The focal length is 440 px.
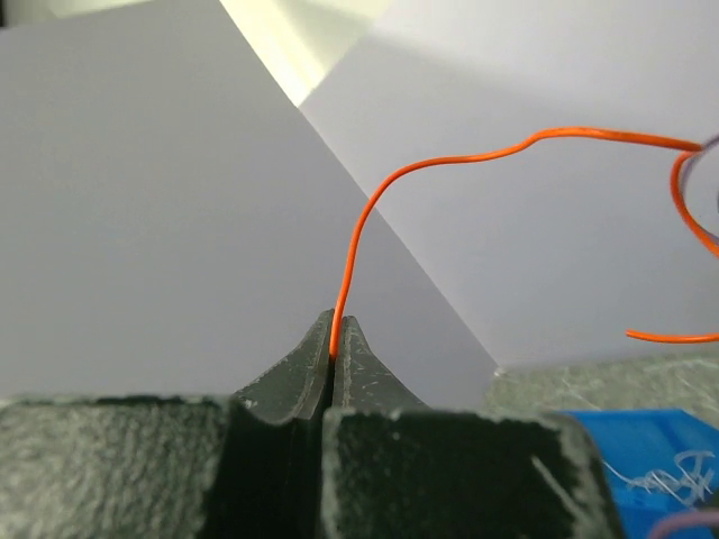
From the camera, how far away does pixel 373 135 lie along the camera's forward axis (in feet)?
3.302

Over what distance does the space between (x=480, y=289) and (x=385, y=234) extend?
10.78 inches

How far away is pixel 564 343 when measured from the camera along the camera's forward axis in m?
1.049

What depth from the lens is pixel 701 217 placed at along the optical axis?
0.739 meters

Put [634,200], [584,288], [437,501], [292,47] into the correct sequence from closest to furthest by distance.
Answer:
[437,501], [634,200], [584,288], [292,47]

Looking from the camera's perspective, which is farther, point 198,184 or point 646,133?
point 198,184

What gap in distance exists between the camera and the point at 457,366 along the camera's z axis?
1.136 metres

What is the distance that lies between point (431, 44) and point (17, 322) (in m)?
0.829

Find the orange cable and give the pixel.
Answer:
[449, 161]

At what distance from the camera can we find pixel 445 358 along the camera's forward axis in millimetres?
1121

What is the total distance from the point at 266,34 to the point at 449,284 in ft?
2.574

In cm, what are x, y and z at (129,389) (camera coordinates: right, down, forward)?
(-36.6, 18.7, 70.0)

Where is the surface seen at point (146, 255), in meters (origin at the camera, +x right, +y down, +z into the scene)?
(-0.372, -0.030, 0.771)

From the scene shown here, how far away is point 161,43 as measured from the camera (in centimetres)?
90.5

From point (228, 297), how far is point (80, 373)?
0.269 metres

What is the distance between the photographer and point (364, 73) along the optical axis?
3.043 ft

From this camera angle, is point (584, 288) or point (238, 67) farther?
point (238, 67)

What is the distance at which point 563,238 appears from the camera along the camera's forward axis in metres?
0.900
